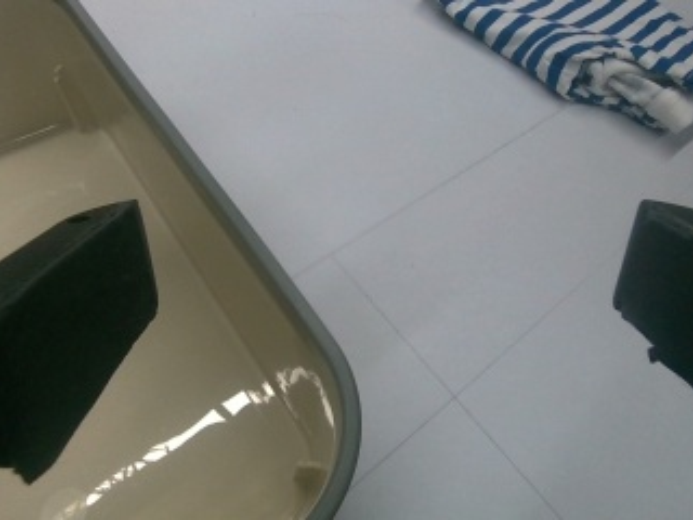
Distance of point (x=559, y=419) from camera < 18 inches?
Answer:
Yes.
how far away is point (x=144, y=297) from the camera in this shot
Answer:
About 8.4 centimetres.
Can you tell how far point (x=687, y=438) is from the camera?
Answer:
About 20.8 centimetres.
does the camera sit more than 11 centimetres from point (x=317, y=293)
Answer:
Yes.
